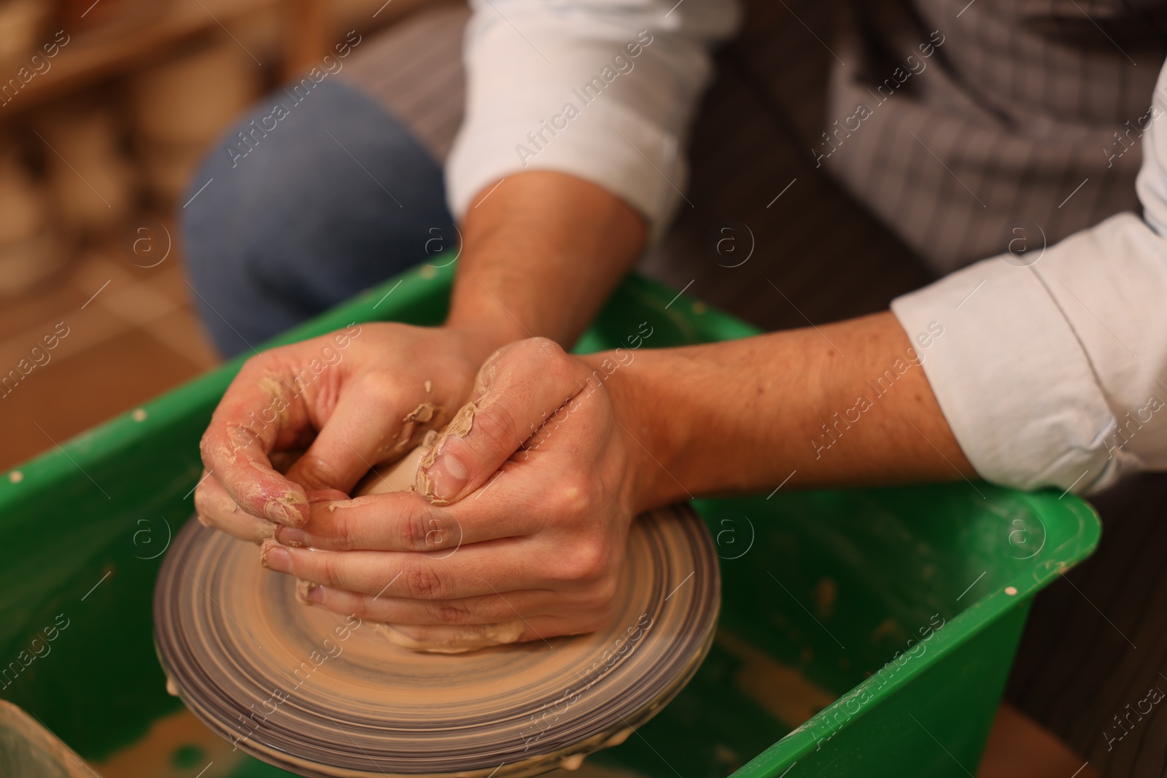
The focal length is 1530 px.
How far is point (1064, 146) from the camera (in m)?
0.902
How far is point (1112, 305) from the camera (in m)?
0.759
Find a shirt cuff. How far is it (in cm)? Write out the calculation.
Pixel: (1013, 377)
Opposite edges: (943, 279), (1090, 489)
Apparent size = √((1090 - 943)² + (489 - 279)²) = 256 px
Physical size ≈ 13.0 cm
Distance from the camera = focal length · physical size / apparent size = 1530 · 13.0 / 256 = 77.7 cm
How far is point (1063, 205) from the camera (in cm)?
91.9
